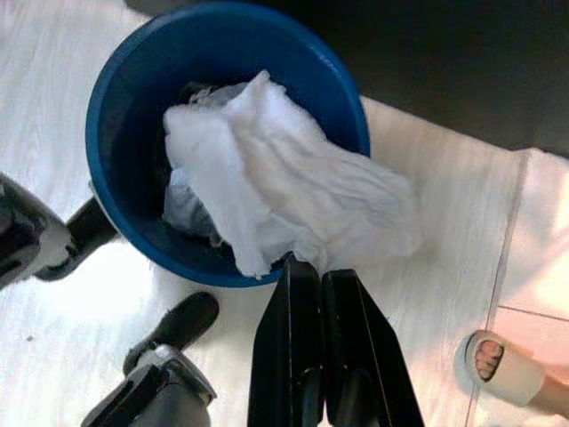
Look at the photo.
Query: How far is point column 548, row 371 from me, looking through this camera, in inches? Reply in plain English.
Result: From the viewpoint of this photo, point column 548, row 371 is 27.9 in away.
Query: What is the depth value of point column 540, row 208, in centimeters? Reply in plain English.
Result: The camera sees point column 540, row 208 at a depth of 70.7 cm.
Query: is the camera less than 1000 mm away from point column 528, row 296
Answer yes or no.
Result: Yes
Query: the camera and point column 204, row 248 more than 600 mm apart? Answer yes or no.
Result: No
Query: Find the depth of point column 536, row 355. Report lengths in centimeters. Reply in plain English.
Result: The range from the camera to point column 536, row 355 is 70.4 cm.
